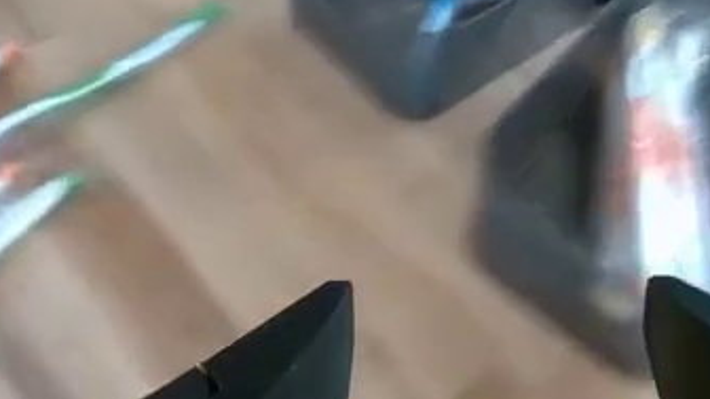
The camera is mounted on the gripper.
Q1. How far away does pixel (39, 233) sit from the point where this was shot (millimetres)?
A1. Estimated at 347 millimetres.

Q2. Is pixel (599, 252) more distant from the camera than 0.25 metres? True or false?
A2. True

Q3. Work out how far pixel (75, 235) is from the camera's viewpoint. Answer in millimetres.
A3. About 348 millimetres from the camera.

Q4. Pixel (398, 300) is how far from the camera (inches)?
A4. That's 13.4 inches.

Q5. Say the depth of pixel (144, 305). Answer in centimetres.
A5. About 33.1 centimetres from the camera.

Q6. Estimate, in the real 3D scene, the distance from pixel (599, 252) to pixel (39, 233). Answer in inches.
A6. Looks like 10.4 inches.

